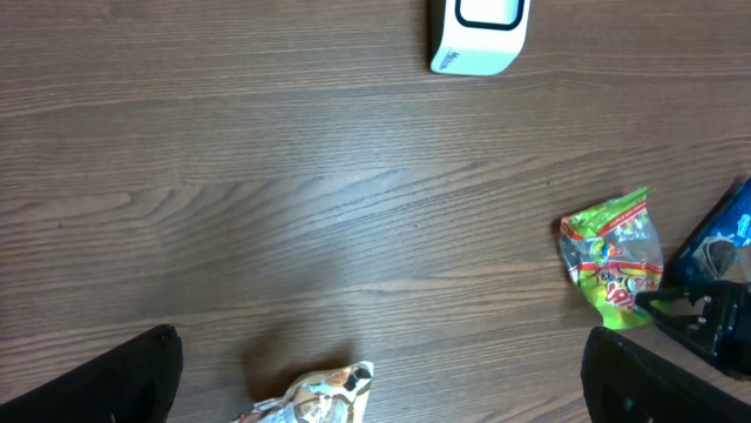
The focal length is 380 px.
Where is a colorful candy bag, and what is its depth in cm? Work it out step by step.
Pixel: (611, 252)
Edges: (601, 203), (628, 327)
Size in the image = sqrt((628 - 601)^2 + (327 - 203)^2) = 127 px
Actual size ≈ 14.9 cm
Distance from the camera = focal length * actual size / size in the image = 380 * 14.9 / 127 = 44.6 cm
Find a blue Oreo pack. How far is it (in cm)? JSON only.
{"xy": [708, 257], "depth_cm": 46.5}
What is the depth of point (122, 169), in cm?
36.9
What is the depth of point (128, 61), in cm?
37.4
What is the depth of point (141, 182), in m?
0.372
